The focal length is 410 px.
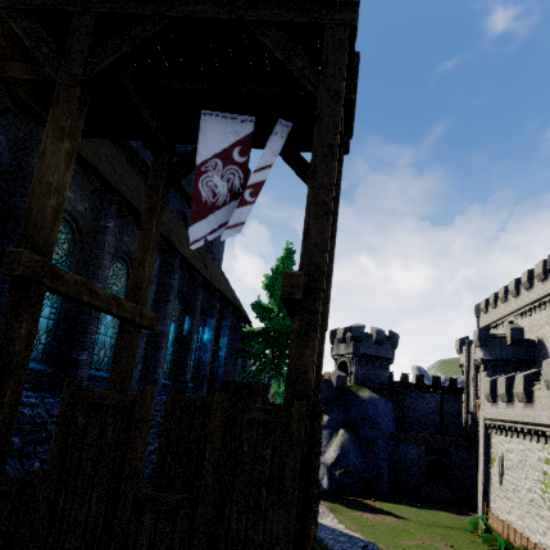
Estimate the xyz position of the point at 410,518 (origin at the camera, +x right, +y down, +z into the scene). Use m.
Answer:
(10.59, 19.05, 29.27)

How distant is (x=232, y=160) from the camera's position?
28.8 feet

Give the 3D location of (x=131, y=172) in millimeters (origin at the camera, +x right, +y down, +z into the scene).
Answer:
(-5277, -3737, 16590)

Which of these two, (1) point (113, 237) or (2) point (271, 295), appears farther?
(2) point (271, 295)

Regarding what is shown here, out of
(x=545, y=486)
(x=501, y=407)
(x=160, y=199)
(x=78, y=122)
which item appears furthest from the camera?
(x=501, y=407)

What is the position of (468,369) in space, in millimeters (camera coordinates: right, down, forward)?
(22424, 10960, 44482)

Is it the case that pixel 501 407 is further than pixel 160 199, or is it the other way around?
pixel 501 407

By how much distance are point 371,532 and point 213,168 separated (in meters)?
27.1

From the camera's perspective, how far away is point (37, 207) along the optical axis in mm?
6111

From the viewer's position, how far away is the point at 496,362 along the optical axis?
38.9 metres

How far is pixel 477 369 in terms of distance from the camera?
41.6m

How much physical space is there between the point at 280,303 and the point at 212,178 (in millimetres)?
19970

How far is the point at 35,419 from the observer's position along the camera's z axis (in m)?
9.67

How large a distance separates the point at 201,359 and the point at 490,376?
1248 inches

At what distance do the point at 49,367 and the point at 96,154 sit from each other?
242 inches

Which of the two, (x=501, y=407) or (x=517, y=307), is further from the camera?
(x=517, y=307)

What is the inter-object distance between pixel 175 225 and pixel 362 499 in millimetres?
29109

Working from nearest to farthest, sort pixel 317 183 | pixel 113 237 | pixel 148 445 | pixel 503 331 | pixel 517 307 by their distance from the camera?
pixel 317 183 < pixel 113 237 < pixel 148 445 < pixel 517 307 < pixel 503 331

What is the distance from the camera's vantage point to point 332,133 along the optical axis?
5852 millimetres

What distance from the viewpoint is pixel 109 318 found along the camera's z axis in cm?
1381

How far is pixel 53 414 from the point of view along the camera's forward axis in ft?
33.7

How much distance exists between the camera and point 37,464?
955 cm

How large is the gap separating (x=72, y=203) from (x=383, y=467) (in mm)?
37294
